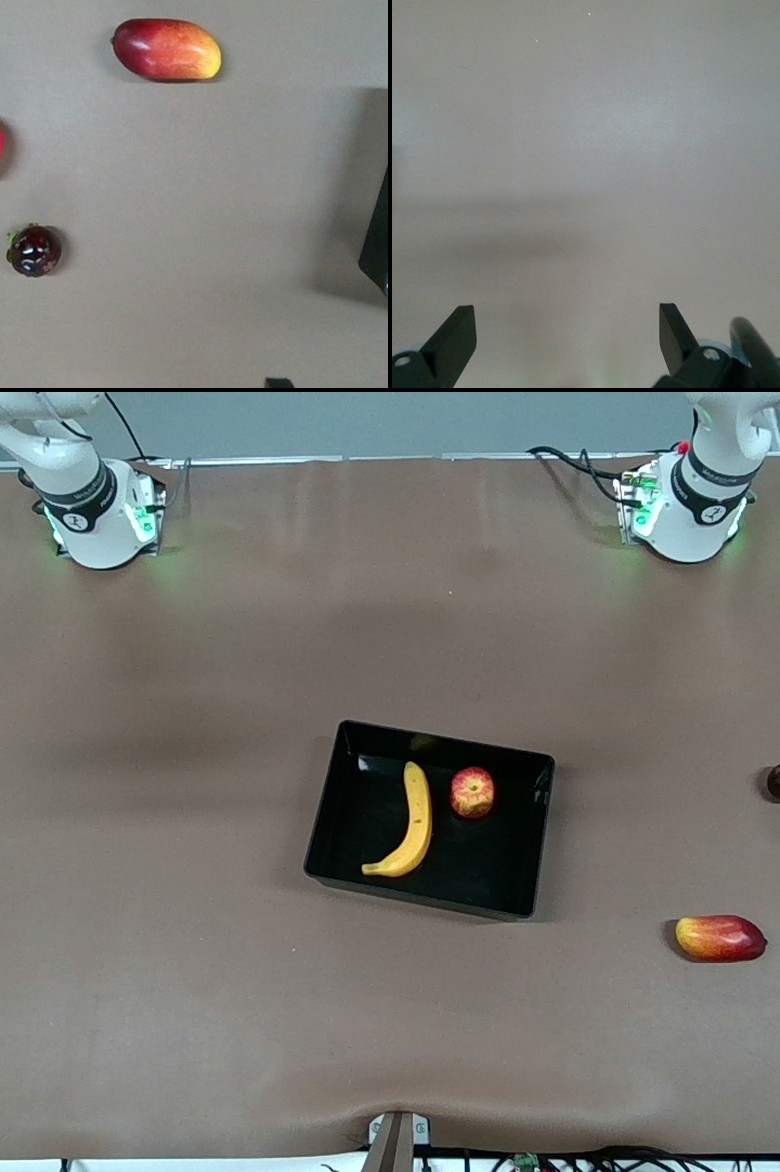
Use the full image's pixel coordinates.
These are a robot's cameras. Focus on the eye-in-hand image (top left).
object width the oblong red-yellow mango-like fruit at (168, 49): 66 mm
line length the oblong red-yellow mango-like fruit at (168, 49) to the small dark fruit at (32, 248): 269 mm
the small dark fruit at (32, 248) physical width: 60 mm
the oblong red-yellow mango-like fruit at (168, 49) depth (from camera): 554 mm
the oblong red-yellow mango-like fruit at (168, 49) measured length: 119 mm
